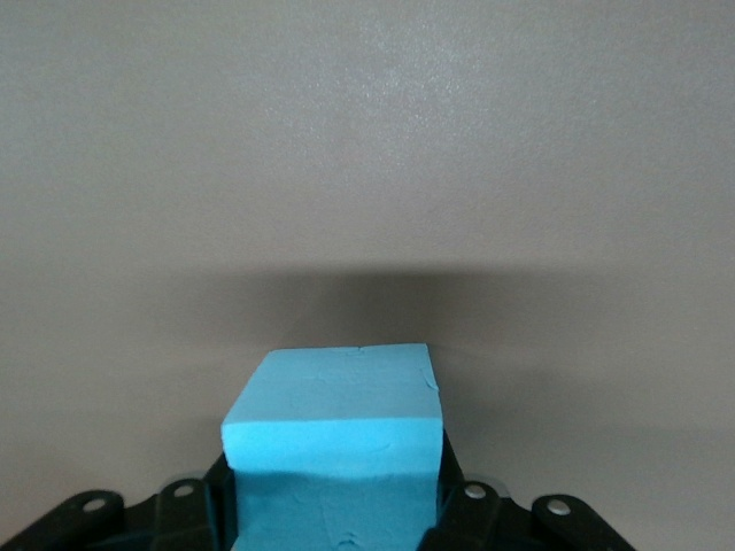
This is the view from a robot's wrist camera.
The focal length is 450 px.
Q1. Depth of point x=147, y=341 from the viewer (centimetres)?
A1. 18.0 cm.

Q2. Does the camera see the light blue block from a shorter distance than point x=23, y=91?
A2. yes

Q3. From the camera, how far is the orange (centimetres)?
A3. This photo doesn't show any orange.

